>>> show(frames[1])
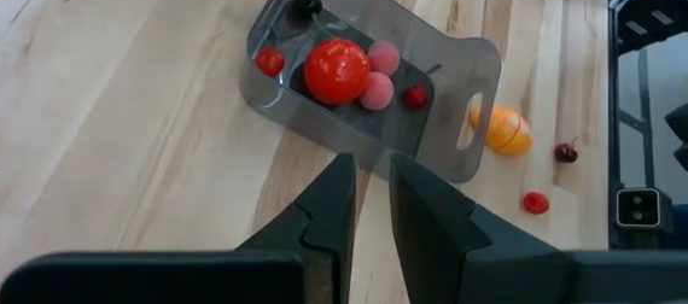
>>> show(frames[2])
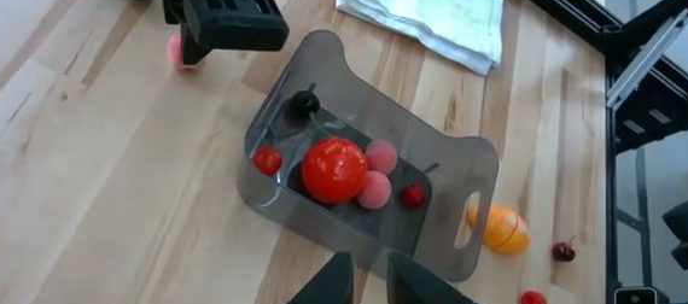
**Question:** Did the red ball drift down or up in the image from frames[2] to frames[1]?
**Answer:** up

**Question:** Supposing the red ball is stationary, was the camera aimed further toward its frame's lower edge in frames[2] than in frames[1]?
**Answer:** no

